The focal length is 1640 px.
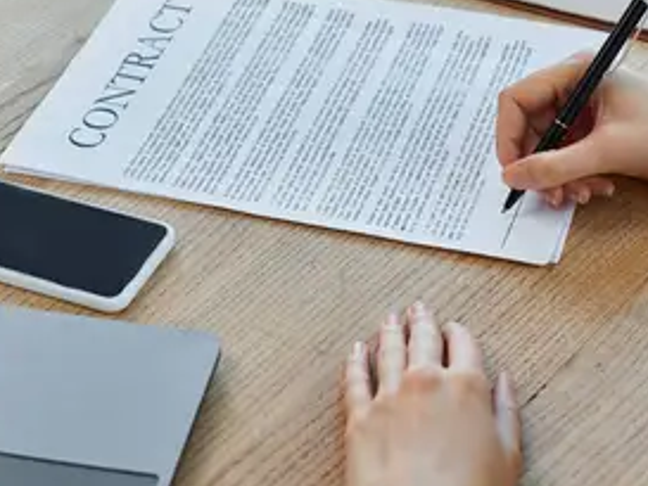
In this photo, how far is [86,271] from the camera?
2.98ft

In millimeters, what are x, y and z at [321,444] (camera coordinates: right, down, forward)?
(-1, 100, 821)

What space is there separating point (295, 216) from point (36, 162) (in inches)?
6.4

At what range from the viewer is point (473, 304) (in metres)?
0.89

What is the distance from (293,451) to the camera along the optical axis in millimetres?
818

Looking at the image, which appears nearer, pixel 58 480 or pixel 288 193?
pixel 58 480

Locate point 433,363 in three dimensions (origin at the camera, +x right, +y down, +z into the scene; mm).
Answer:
(55, 61, 835)

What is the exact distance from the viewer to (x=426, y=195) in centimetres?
95

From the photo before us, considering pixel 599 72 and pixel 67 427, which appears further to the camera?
pixel 599 72

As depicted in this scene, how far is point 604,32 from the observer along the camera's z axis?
106cm

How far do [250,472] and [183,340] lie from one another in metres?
0.09

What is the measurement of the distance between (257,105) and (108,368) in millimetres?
231

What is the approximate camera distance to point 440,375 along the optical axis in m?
0.83

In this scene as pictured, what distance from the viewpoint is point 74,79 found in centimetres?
104

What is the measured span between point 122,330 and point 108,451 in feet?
0.27

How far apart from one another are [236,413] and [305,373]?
43 millimetres

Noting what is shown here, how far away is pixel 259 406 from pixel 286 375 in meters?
0.02

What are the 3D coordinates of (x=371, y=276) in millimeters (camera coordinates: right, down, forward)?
(26, 18, 907)

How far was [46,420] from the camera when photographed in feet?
2.71

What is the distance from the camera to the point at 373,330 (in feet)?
2.88

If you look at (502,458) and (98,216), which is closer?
(502,458)
